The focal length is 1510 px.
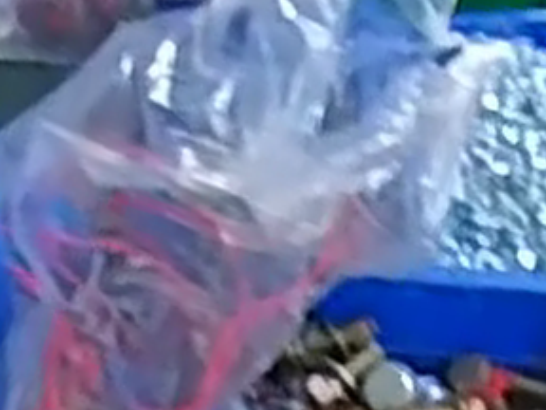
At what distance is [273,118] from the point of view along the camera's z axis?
53.1 centimetres

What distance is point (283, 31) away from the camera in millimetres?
528

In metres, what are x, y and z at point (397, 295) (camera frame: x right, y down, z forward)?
(0.046, 0.033, 0.559)

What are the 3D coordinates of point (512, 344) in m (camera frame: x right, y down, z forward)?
(0.091, 0.053, 0.571)

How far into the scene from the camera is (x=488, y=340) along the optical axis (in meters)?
0.573

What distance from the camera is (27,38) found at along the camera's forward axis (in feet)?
2.526

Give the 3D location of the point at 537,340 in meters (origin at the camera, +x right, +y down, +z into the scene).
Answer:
(0.100, 0.051, 0.569)

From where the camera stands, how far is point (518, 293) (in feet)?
1.854

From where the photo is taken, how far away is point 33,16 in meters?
0.770

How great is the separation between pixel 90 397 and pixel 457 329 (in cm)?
14.4

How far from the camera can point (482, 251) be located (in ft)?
1.921

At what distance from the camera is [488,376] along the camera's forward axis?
54.6cm

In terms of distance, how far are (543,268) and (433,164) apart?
8.3cm

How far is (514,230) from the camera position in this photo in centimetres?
58.7
